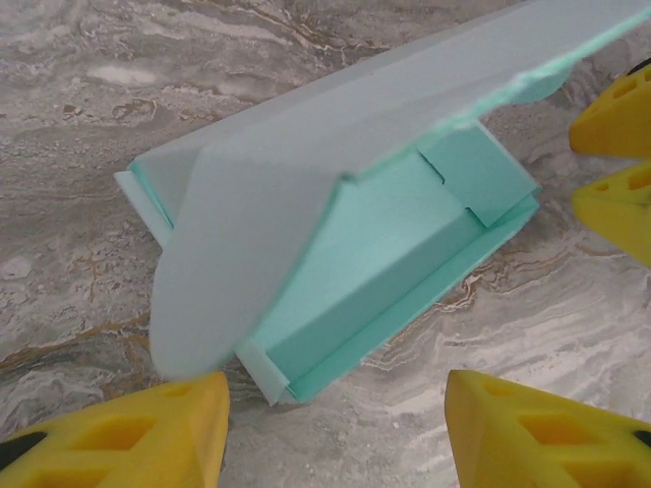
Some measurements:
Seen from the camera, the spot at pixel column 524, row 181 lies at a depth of 19.3 cm.
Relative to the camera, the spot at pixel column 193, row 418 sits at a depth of 7.3 cm.
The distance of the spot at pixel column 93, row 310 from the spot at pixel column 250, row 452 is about 8.6 cm.
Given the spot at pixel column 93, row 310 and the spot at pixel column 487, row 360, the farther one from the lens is the spot at pixel column 487, row 360.
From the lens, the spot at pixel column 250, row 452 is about 15.4 cm away.
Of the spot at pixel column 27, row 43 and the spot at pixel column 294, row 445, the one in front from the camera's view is the spot at pixel column 294, row 445.
